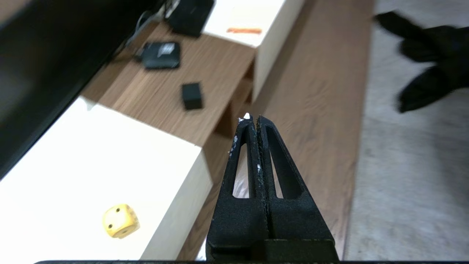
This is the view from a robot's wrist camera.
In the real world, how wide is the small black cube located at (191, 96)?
about 4.5 centimeters
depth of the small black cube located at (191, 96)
about 54.3 centimeters
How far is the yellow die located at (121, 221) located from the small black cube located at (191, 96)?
about 28.9 centimeters
